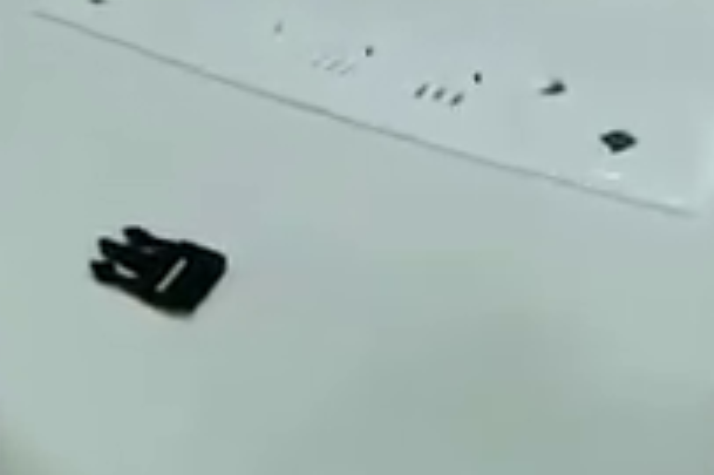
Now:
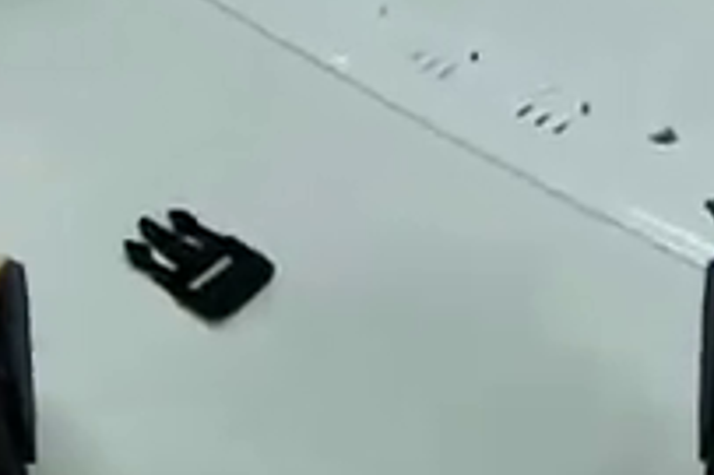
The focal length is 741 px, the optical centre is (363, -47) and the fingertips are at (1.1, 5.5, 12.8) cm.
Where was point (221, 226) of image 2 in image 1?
[171, 234]
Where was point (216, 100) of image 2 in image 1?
[142, 129]
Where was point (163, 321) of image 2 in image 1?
[131, 323]
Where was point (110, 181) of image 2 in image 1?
[60, 212]
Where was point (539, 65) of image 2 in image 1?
[433, 46]
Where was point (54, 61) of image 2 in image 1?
out of view
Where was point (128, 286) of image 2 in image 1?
[96, 298]
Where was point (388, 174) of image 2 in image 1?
[310, 165]
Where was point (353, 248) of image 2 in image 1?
[300, 237]
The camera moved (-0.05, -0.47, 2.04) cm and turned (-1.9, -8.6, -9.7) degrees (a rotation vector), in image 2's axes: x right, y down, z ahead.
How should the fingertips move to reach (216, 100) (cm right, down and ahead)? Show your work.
In image 1: (142, 129)
Lens distortion: too large to triangulate
Depth ≈ 21.3 cm
Right of the camera = (x - centre x) * depth / focal length = (216 - 363) * 21.3 / 741 = -4.2 cm
Down from the camera = (y - centre y) * depth / focal length = (100 - (-47)) * 21.3 / 741 = 4.2 cm
From the fingertips = (right, down, depth) - fingertips = (-4.2, 4.2, 21.3) - (1.1, 5.5, 12.8) = (-5.3, -1.3, 8.5) cm
Between the fingers? no
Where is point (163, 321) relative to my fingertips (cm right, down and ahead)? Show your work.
In image 1: (131, 323)
Lens distortion: large, but it has little effect on this depth
With the camera's turn undone = (131, 323) rotated by (1.9, 8.6, 9.7) degrees = (197, 246)
Disparity in y = 246 - 321 = -75 px
Pixels from centre = 246 - (-47) = 293 px
Depth = (focal length * move down - pixels from centre * move ahead) / disparity = (741 * (-0.47) - 293 * 2.04) / (-75) = (-348.27 - 597.72) / (-75) = -945.99 / (-75) = 12.6 cm
Right of the camera ≈ -3.8 cm
Down from the camera ≈ 7.1 cm
From the fingertips = (right, down, depth) - fingertips = (-3.8, 7.1, 12.6) - (1.1, 5.5, 12.8) = (-4.9, 1.6, -0.2) cm
Between the fingers? maybe
